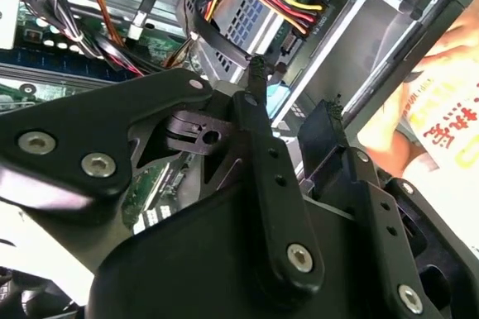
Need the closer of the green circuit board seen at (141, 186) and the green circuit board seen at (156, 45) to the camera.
That would be the green circuit board seen at (156, 45).

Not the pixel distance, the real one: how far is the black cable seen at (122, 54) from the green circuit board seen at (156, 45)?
I'd say 7.6 cm.

